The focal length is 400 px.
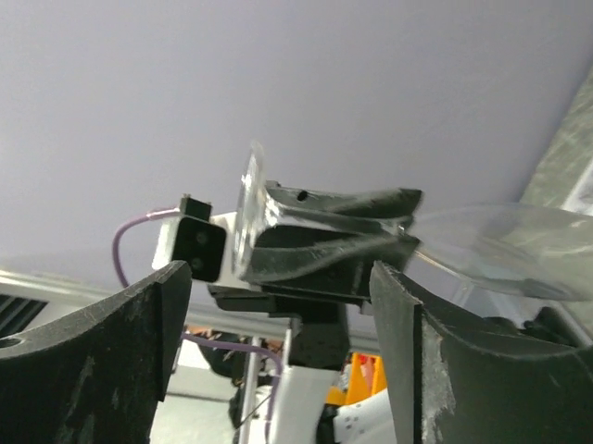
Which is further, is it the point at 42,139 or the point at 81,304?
the point at 81,304

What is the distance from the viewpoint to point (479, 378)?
2.44 inches

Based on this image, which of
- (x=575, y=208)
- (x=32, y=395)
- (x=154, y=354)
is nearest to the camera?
(x=32, y=395)

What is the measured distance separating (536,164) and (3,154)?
858 mm

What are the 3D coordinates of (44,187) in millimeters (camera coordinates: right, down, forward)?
(-423, -59, 670)

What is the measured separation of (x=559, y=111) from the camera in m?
0.590

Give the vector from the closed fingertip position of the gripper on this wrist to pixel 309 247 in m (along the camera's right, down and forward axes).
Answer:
(0.014, -0.003, 0.089)

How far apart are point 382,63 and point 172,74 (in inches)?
11.87

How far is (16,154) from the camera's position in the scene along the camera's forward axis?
0.642m

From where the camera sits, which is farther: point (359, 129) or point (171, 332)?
point (359, 129)

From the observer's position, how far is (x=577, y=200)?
521 mm

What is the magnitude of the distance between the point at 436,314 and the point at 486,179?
0.629 m

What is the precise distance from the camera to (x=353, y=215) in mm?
218

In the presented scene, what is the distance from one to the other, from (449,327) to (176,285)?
0.087 metres

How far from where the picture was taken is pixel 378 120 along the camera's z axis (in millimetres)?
606

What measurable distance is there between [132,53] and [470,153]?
0.526m

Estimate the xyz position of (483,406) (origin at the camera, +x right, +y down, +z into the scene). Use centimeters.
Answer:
(2.9, 2.8, 6.1)

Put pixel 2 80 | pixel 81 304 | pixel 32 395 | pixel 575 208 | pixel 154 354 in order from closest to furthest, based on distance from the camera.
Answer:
1. pixel 32 395
2. pixel 154 354
3. pixel 575 208
4. pixel 2 80
5. pixel 81 304

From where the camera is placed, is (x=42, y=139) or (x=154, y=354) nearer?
(x=154, y=354)

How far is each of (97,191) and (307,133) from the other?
0.364 m

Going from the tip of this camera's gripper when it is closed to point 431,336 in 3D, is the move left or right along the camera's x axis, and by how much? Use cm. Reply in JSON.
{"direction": "right", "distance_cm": 3.4}

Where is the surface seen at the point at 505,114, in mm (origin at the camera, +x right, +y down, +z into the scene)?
(313, -162, 597)

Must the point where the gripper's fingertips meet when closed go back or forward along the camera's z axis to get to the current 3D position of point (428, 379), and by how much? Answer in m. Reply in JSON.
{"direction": "back", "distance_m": 0.064}

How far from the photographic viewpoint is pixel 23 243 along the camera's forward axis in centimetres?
72.3

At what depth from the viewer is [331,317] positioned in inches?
14.42

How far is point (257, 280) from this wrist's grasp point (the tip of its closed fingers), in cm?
11.7

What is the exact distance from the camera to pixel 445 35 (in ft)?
1.800
